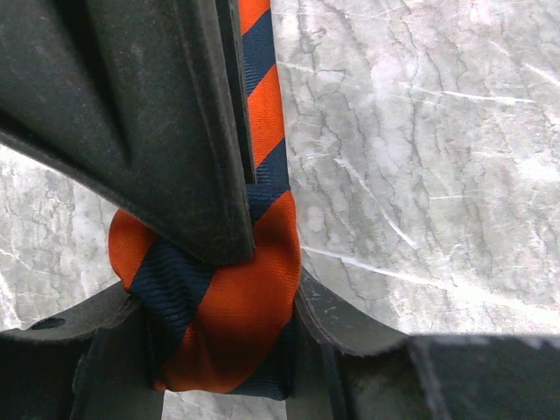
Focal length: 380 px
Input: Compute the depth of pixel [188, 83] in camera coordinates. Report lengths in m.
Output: It's 0.063 m away.
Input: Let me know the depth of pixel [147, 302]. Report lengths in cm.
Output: Maybe 9.0 cm.
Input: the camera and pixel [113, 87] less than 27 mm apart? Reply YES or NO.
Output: NO.
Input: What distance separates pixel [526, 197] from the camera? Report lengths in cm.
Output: It's 14.9 cm away.
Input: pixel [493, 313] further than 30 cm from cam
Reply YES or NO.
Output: NO.
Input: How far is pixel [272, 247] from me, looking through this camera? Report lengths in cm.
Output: 9.9 cm.
